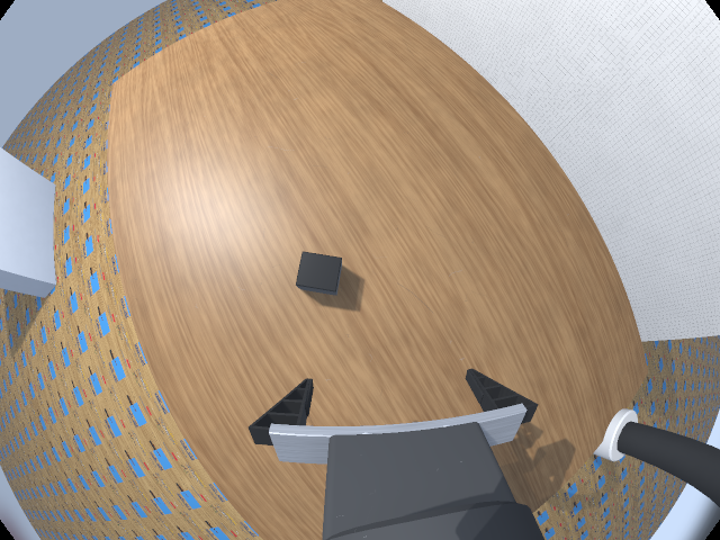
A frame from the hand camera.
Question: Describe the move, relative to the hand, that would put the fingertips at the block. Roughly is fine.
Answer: left 0.05m, up 0.03m and forward 0.11m

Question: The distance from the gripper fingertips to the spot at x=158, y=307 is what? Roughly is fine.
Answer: 0.27m

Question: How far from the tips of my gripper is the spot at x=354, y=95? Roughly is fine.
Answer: 0.36m

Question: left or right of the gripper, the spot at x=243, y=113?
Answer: left

